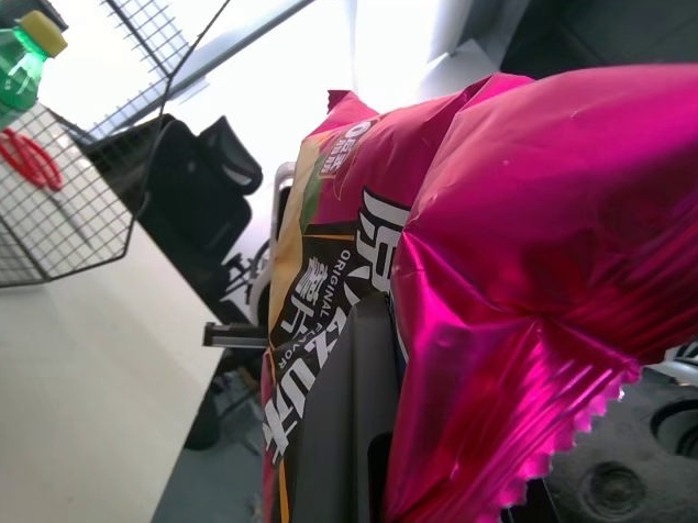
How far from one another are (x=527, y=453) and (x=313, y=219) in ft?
0.306

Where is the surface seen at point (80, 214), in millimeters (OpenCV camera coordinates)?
(-349, -61, 558)

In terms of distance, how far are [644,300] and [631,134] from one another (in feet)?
0.084

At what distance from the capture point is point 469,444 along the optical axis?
0.066 m

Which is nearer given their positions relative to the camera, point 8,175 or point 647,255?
point 647,255

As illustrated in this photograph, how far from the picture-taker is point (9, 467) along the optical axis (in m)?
0.247

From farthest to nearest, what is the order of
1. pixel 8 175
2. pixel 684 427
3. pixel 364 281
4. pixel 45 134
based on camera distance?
pixel 45 134 > pixel 8 175 > pixel 684 427 > pixel 364 281

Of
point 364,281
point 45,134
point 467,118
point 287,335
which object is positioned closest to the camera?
point 467,118

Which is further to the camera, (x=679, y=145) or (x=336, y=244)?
(x=336, y=244)

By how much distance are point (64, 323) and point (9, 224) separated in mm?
115

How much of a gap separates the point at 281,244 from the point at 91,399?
0.956ft

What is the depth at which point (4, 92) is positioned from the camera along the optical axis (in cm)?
30.6

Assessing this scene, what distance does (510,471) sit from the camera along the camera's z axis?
0.216 feet

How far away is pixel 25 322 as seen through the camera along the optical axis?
1.116 ft

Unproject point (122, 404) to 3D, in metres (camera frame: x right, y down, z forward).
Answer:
(-0.199, 0.126, 0.376)

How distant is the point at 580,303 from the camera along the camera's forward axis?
0.067 metres

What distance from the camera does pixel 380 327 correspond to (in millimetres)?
76

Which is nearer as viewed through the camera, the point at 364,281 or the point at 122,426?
the point at 364,281

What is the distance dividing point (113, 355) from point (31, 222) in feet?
0.554

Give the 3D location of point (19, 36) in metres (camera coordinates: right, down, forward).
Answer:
(-0.237, -0.162, 0.308)

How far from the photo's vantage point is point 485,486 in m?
0.066

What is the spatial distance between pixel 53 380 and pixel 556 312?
37.1 cm

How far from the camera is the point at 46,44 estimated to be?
1.031 ft
